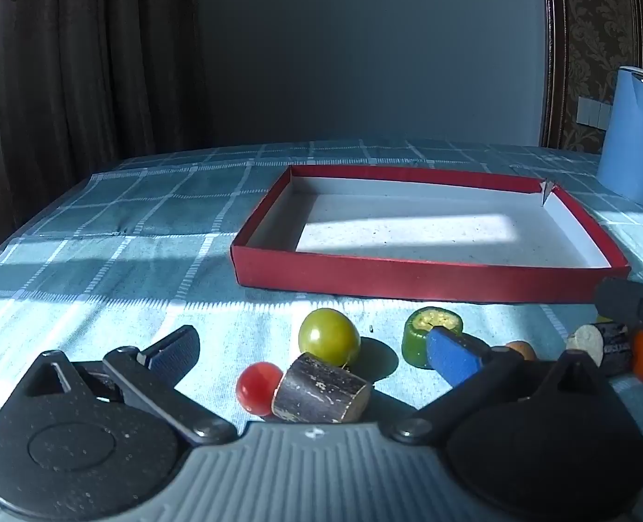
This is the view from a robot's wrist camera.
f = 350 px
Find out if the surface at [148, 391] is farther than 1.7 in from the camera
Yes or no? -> yes
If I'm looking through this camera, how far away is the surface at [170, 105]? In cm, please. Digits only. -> 103
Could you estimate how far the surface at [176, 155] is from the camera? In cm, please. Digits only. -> 59
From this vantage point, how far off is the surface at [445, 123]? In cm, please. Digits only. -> 104
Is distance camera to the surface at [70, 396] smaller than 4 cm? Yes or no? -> no
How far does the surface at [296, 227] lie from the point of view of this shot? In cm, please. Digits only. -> 32
